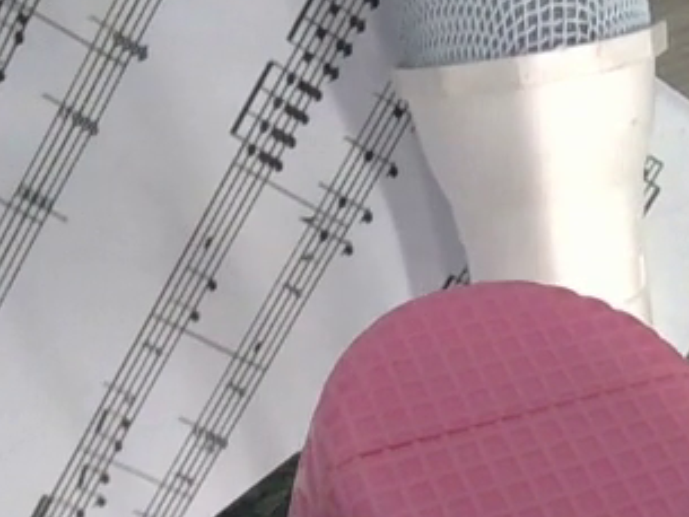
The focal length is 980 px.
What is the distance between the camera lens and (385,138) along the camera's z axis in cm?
20.2

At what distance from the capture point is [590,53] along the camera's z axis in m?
0.15

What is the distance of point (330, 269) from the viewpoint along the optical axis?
207 mm

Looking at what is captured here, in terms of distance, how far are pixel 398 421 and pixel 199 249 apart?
12.9 centimetres

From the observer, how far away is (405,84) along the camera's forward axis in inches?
6.78

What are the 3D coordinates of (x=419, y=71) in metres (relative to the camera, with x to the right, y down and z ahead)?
(0.013, -0.031, 0.166)

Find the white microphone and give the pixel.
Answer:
(534, 104)

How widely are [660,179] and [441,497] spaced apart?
0.15 meters

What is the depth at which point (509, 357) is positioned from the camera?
0.282ft

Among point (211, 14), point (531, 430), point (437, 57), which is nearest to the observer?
point (531, 430)

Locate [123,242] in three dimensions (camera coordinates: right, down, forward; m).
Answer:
(-0.043, -0.003, 0.205)

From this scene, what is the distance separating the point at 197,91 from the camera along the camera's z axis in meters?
0.20

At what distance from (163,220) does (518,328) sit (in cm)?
12.7

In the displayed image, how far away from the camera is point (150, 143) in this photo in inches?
7.93

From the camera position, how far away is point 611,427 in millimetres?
80

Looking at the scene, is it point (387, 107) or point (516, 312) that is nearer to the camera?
point (516, 312)

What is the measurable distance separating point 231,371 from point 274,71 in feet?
0.20
